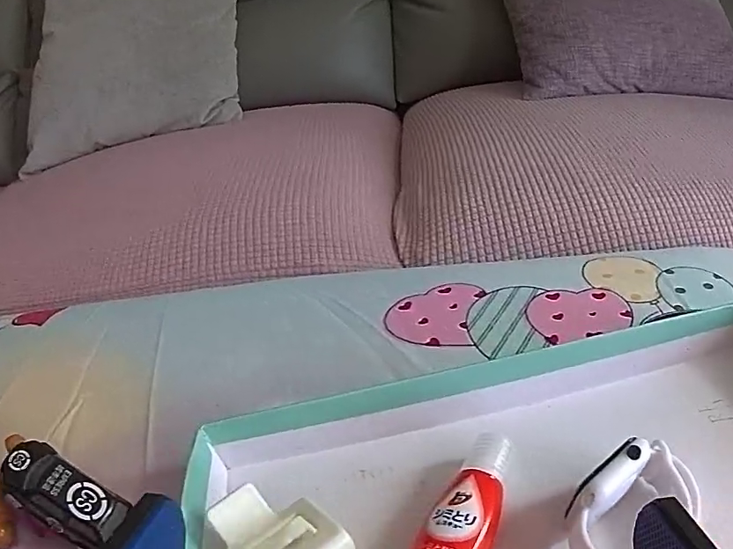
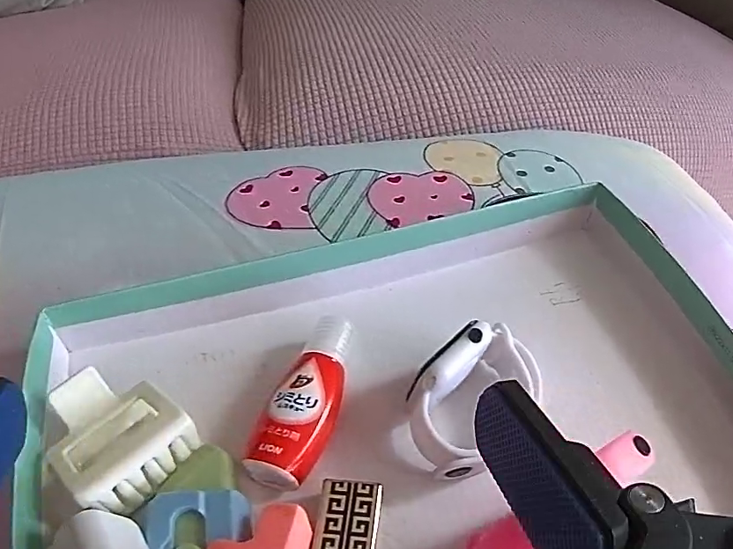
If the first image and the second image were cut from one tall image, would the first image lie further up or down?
up
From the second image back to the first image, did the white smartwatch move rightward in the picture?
yes
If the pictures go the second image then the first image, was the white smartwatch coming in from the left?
yes
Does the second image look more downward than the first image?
yes
